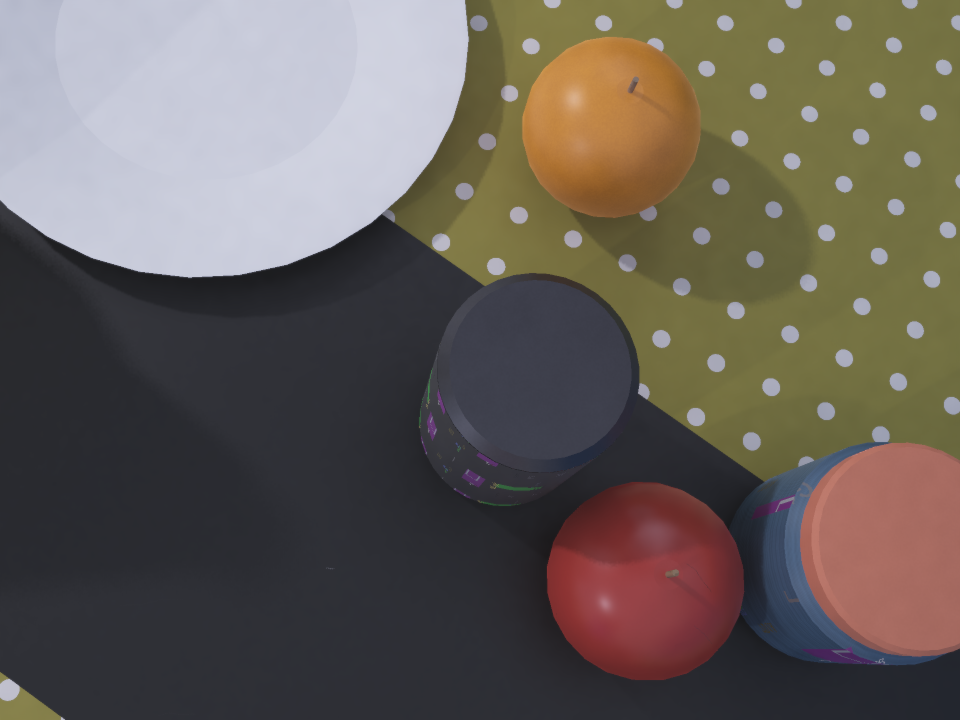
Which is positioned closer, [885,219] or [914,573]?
[914,573]

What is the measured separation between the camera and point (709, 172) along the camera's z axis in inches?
22.16

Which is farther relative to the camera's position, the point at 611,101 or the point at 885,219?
the point at 885,219

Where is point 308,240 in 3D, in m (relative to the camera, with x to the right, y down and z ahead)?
(-0.076, -0.053, 0.513)

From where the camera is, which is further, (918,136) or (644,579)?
(918,136)

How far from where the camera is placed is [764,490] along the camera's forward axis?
498 millimetres

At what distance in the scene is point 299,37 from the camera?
21.68 inches

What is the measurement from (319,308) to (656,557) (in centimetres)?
19.0

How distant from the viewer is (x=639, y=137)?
486 mm

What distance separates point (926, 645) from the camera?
0.42 m

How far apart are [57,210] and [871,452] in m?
0.35

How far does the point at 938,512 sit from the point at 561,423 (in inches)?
5.78

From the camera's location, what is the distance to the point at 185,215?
0.52 metres

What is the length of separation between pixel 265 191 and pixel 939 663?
0.37 m

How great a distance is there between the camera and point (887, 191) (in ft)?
1.87

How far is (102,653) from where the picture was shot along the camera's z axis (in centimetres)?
47.9

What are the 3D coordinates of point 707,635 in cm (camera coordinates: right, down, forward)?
(8.7, 10.6, 44.5)
